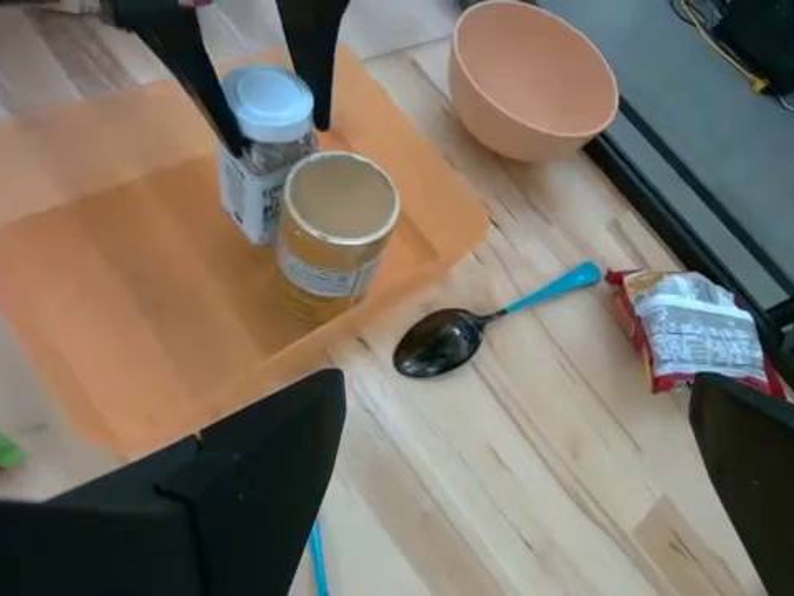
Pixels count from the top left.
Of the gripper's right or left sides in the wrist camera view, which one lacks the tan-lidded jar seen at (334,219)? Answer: Right.
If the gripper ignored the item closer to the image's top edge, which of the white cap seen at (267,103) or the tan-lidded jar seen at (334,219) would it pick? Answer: The tan-lidded jar.
